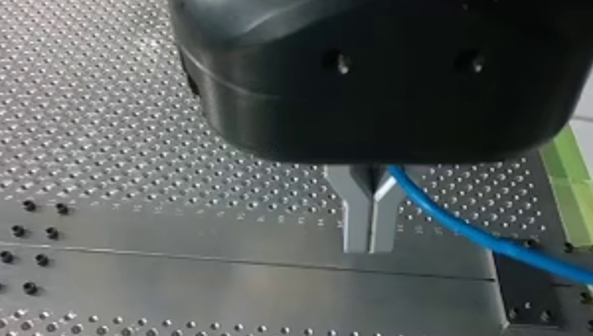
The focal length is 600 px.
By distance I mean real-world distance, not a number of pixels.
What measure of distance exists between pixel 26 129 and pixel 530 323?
54.3 centimetres

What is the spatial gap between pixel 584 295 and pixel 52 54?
65.1 centimetres

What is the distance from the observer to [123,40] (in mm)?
782

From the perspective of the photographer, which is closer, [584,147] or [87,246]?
[87,246]

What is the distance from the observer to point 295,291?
21.06 inches

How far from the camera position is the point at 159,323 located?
0.503 m

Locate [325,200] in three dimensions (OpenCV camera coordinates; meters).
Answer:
(0.029, 0.034, 0.616)

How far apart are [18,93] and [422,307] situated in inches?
19.61

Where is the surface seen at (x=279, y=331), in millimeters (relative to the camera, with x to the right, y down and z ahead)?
(-14, 139, 506)

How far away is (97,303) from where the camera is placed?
513mm

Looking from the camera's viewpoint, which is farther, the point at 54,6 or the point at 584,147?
the point at 54,6

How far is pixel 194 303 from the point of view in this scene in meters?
0.519

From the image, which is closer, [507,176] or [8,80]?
[507,176]

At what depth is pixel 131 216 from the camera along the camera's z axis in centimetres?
58.2

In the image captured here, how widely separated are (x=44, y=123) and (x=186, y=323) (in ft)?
0.973

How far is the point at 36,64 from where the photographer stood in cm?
73.4

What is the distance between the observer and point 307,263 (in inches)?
21.94

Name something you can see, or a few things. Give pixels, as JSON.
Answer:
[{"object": "blue cable", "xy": [510, 253]}]
